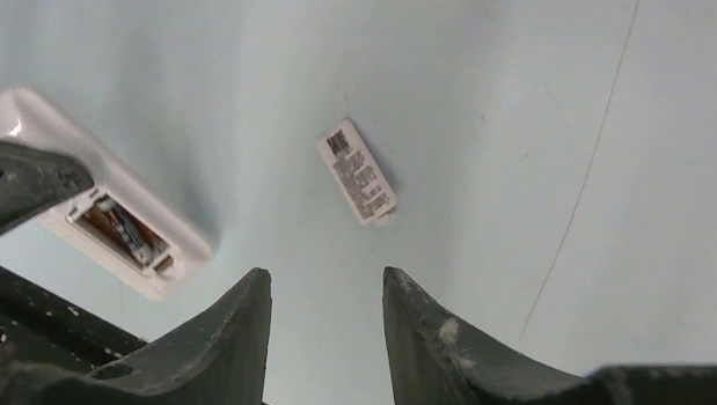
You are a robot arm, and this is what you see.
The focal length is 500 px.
Question: whats closer to the camera the point at <363, 183> or the remote control at pixel <111, 169>
Answer in a sentence.
Answer: Of the point at <363, 183> and the remote control at pixel <111, 169>, the shallower in depth is the remote control at pixel <111, 169>.

Question: Camera distance of the point at <137, 6>? Answer in a sentence.
Answer: The range from the camera to the point at <137, 6> is 32.3 centimeters.

Question: What's the depth of the point at <518, 67> in this frame? Answer in a sentence.
Answer: From where the picture was taken, the point at <518, 67> is about 25.2 centimeters away.

Question: The point at <34, 13> or the point at <348, 352>, farther from camera? Answer in a sentence.
Answer: Measured from the camera, the farther of the point at <34, 13> and the point at <348, 352> is the point at <34, 13>.

